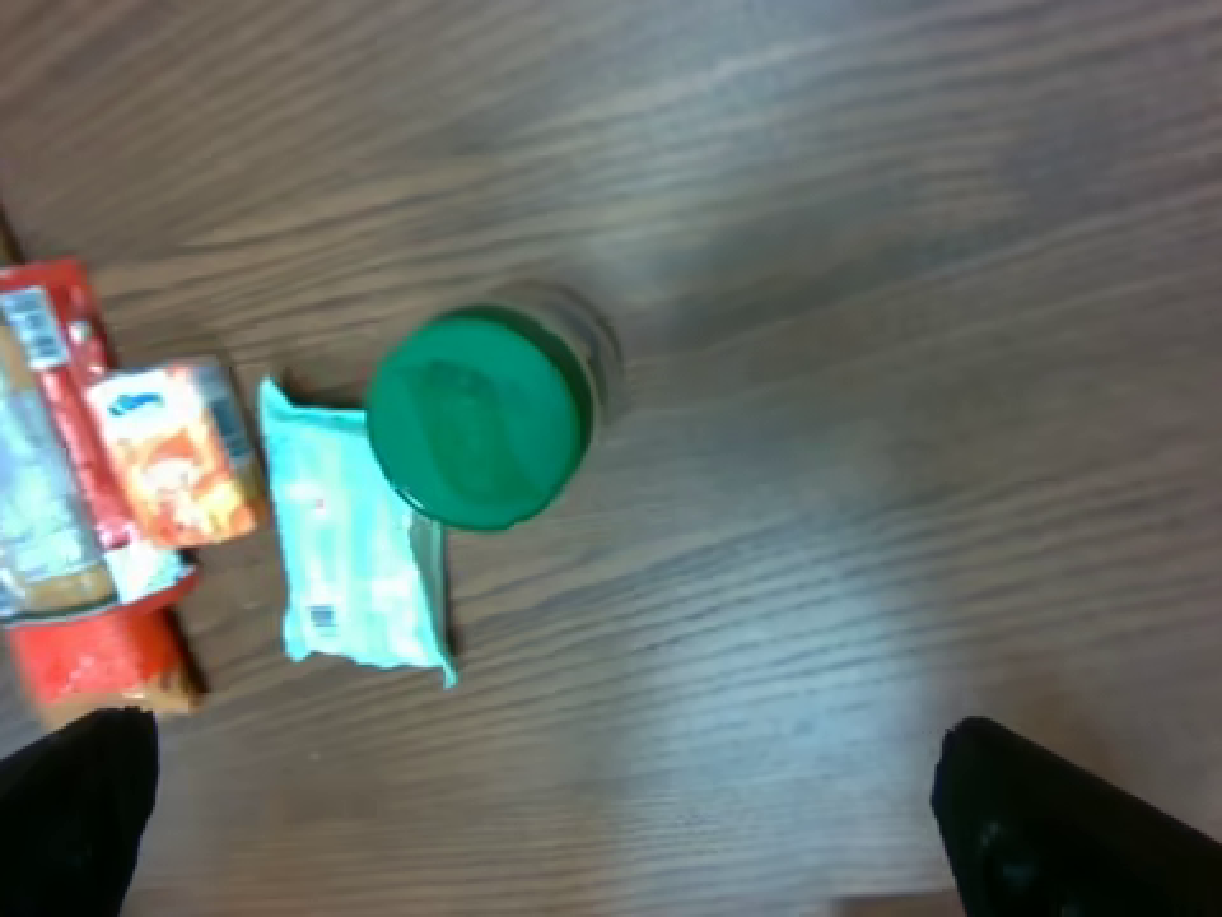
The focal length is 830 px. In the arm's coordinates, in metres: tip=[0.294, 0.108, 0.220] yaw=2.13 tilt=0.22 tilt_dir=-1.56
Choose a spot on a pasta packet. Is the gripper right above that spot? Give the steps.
Pasta packet: pixel (365, 569)
Going straight down, the gripper lands at: (668, 363)
Error right in the image ~ -0.117 m
Error up in the image ~ -0.085 m
Image right, in the arm's axes = (cos(yaw), sin(yaw)) = (cos(2.13), sin(2.13)) = (-0.531, 0.848)
Image up, in the arm's axes = (-sin(yaw), cos(yaw)) = (-0.848, -0.531)
Move = error right * image right + error up * image up = -0.117 * (-0.531, 0.848) + (-0.085) * (-0.848, -0.531) = (0.134, -0.054) m
New position = tip + move = (0.294, 0.108) + (0.134, -0.054) = (0.428, 0.054) m
Distance to move = sqrt(0.134**2 + (-0.054)**2) = 0.144 m
Lined up (within 0.02 m)? 0.144 >= 0.02, so no
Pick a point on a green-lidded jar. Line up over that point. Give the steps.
Green-lidded jar: pixel (495, 383)
Going straight down, the gripper lands at: (668, 363)
Error right in the image ~ -0.044 m
Error up in the image ~ 0.009 m (measured in the arm's xy plane; from this camera angle, the point appears below the landing spot)
Image right, in the arm's axes = (cos(yaw), sin(yaw)) = (cos(2.13), sin(2.13)) = (-0.531, 0.848)
Image up, in the arm's axes = (-sin(yaw), cos(yaw)) = (-0.848, -0.531)
Move = error right * image right + error up * image up = -0.044 * (-0.531, 0.848) + 0.009 * (-0.848, -0.531) = (0.016, -0.042) m
New position = tip + move = (0.294, 0.108) + (0.016, -0.042) = (0.310, 0.066) m
Distance to move = sqrt(0.016**2 + (-0.042)**2) = 0.045 m
Already lined up (within 0.02 m)? 0.045 >= 0.02, so no
